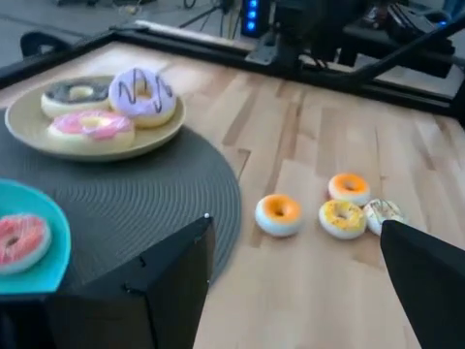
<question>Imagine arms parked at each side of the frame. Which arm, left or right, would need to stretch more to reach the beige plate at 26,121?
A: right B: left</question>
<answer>A</answer>
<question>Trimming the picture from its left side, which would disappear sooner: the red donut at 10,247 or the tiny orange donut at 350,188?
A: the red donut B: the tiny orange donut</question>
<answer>A</answer>
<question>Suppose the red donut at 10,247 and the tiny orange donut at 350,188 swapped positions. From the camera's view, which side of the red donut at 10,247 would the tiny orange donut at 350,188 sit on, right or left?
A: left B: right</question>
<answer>A</answer>
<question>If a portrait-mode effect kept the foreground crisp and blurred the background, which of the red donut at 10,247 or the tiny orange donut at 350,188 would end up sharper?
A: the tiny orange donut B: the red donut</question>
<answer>B</answer>
